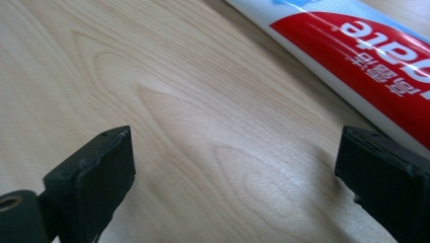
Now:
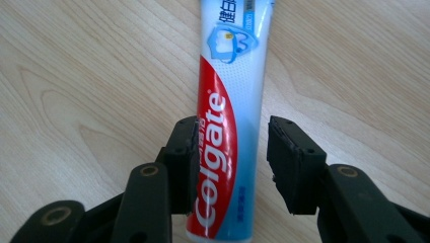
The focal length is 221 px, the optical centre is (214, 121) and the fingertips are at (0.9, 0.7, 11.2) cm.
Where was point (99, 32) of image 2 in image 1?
[167, 0]
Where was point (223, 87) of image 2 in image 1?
[343, 15]
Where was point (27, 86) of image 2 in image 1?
[80, 49]
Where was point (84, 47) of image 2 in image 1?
[150, 13]
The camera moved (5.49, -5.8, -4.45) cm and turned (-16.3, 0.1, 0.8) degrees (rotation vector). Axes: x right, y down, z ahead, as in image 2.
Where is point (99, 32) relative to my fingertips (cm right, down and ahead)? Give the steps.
In image 1: (167, 0)
Lens distortion: small
Without the rotation = (167, 0) rotated by (16.3, -0.1, -0.8) degrees = (153, -99)
Shift in y = -99 - 32 = -131 px
Pixels from centre = -99 - 121 = -220 px
Depth = (focal length · move down - pixels from centre · move ahead) / shift = (221 · (-5.8) - (-220) · (-4.45)) / (-131) = (-1281.8 - 979) / (-131) = -2260.8 / (-131) = 17.3 cm
Right of the camera = (x - centre x) · depth / focal length = (99 - 214) · 17.3 / 221 = -9.0 cm
Down from the camera = (y - centre y) · depth / focal length = (32 - 121) · 17.3 / 221 = -7.0 cm
Offset = (right, down, depth) - fingertips = (-9.0, -7.0, 17.3) - (0.9, 0.7, 11.2) = (-9.9, -7.7, 6.1) cm
Is that point where the fingertips would close? no
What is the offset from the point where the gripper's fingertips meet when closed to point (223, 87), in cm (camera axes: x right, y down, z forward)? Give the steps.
In image 1: (343, 15)
Lens distortion: small
Without the rotation = (343, 15) rotated by (16.3, -0.1, -0.8) degrees = (368, -80)
Shift in y = -80 - 87 = -167 px
Pixels from centre = -80 - 121 = -201 px
Depth = (focal length · move down - pixels from centre · move ahead) / shift = (221 · (-5.8) - (-201) · (-4.45)) / (-167) = (-1281.8 - 894.45) / (-167) = -2176.25 / (-167) = 13.0 cm
Right of the camera = (x - centre x) · depth / focal length = (223 - 214) · 13.0 / 221 = 0.5 cm
Down from the camera = (y - centre y) · depth / focal length = (87 - 121) · 13.0 / 221 = -2.0 cm
Offset = (right, down, depth) - fingertips = (0.5, -2.0, 13.0) - (0.9, 0.7, 11.2) = (-0.4, -2.7, 1.8) cm
Is that point where the fingertips would close? no
